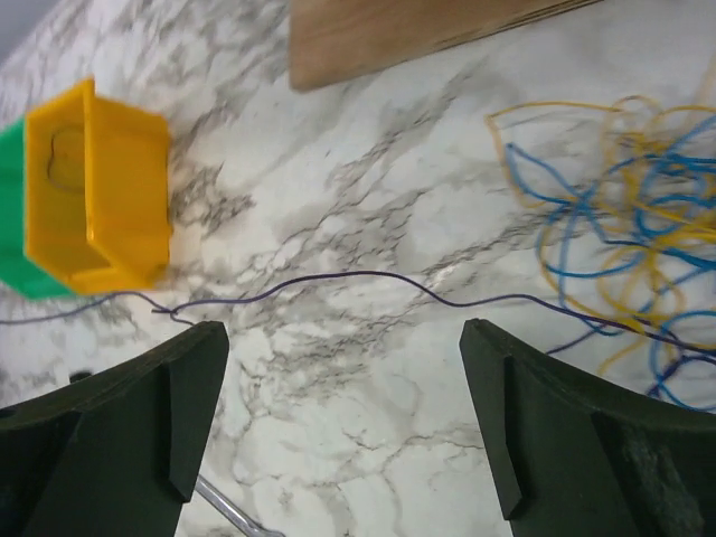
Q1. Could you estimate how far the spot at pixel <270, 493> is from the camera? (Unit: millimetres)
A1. I'd say 345 millimetres.

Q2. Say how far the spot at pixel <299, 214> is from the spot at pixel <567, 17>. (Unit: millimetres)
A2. ~211 millimetres

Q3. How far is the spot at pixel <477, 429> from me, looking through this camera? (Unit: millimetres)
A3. Approximately 257 millimetres.

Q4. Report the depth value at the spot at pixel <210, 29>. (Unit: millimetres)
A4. About 403 millimetres from the camera.

